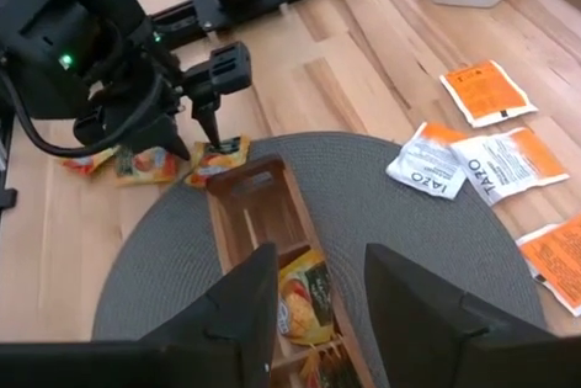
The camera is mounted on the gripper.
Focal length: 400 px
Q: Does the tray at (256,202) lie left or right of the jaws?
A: left
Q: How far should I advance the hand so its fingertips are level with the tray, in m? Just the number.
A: 0.254
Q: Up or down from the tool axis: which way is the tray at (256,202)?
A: down
